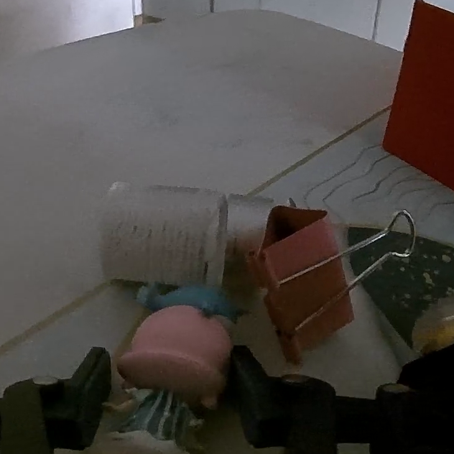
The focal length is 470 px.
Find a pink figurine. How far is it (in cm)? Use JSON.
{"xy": [174, 362], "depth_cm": 13.6}
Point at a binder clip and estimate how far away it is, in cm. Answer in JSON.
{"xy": [305, 281], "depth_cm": 16.1}
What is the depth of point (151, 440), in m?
0.126
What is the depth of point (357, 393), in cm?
16.7
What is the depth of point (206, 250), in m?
0.182
